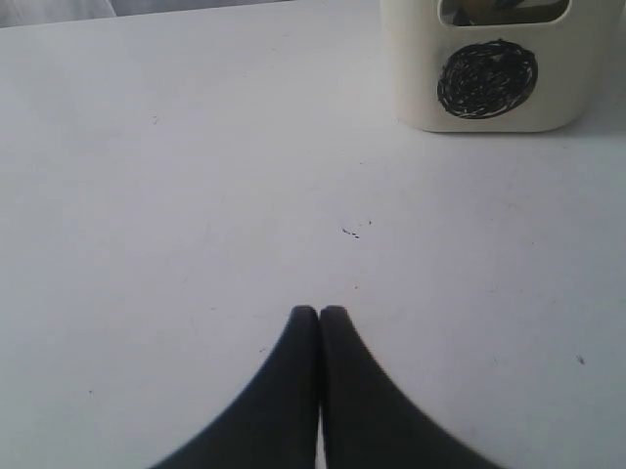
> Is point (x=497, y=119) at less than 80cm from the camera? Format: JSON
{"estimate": true}
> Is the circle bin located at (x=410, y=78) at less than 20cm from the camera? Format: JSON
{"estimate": false}
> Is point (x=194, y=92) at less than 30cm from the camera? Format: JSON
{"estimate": false}
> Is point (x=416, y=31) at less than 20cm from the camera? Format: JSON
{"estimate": false}
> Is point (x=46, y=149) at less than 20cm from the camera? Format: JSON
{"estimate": false}
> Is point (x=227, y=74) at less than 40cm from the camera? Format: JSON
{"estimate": false}
